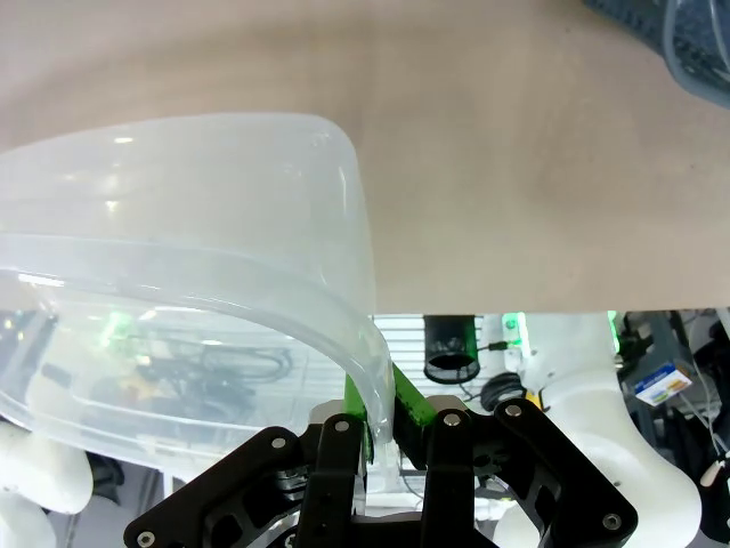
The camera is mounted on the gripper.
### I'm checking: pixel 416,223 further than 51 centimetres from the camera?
no

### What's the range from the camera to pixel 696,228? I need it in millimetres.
The camera sees pixel 696,228 at a depth of 297 millimetres.

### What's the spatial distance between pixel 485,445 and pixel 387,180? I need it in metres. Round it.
Pixel 485,445 and pixel 387,180 are 0.23 metres apart.

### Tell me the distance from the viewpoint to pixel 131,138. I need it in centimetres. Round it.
From the viewpoint of this photo, pixel 131,138 is 26 centimetres away.

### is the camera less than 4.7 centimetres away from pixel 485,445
no

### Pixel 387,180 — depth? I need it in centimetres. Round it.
Seen from the camera, pixel 387,180 lies at a depth of 30 centimetres.

